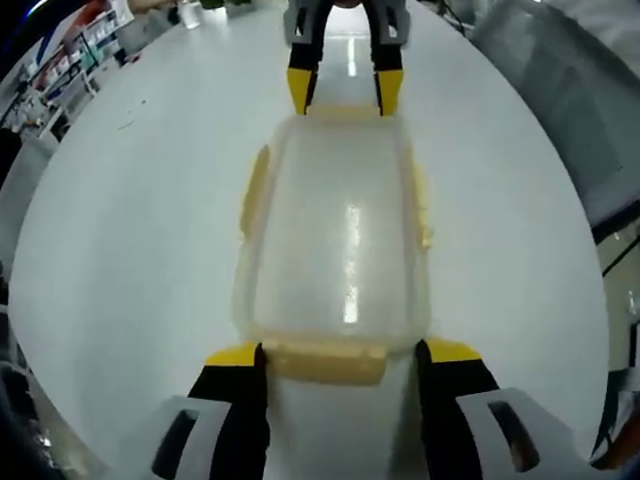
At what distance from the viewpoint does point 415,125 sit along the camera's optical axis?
0.18 metres

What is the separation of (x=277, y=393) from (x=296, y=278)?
2.78 inches

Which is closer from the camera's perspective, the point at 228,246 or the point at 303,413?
the point at 303,413

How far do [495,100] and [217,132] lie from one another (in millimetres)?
317

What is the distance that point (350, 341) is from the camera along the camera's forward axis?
12.5cm

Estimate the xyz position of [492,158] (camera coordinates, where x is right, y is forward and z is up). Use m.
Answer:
(0.148, 0.164, 0.071)

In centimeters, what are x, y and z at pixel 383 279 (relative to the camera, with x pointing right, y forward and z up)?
(3.6, 13.7, -2.3)

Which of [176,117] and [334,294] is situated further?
[176,117]

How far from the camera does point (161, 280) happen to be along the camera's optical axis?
5.98 inches

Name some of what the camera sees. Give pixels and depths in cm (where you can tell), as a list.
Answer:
- container (338, 242): 14.8 cm
- white table (120, 253)

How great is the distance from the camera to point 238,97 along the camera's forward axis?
22.9 cm

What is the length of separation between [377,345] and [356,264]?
4.9 cm

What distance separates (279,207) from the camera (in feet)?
0.54

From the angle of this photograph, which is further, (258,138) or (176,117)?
(176,117)

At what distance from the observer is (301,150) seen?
7.15 inches

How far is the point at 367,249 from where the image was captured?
0.475 feet

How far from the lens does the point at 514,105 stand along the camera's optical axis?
194mm

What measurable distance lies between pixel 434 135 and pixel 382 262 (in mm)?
125
